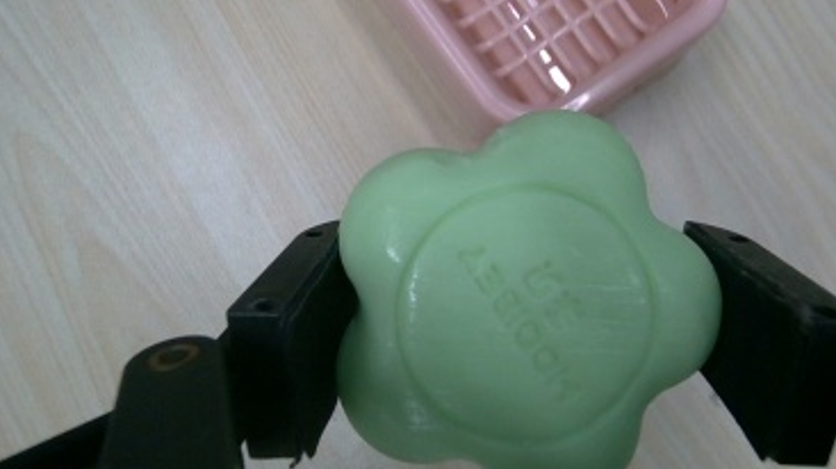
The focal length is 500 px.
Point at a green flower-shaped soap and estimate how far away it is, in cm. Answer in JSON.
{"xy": [541, 310], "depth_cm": 7.0}
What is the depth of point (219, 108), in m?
0.168
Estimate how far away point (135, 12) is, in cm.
17.0
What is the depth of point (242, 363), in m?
0.066
